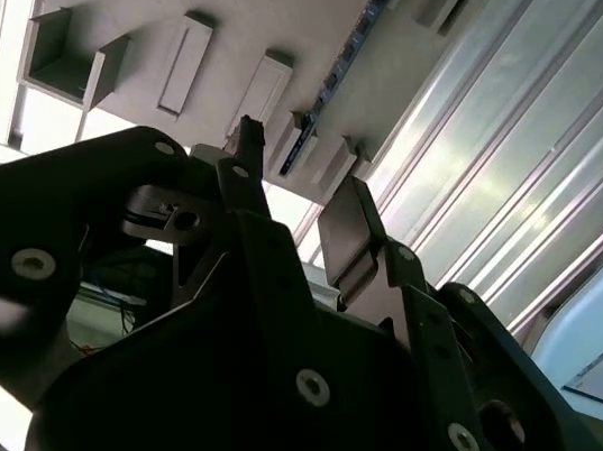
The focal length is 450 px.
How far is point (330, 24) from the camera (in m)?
0.24
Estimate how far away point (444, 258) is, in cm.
32.4
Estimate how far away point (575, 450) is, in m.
0.08
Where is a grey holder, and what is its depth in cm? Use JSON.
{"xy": [51, 70], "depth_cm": 23.8}
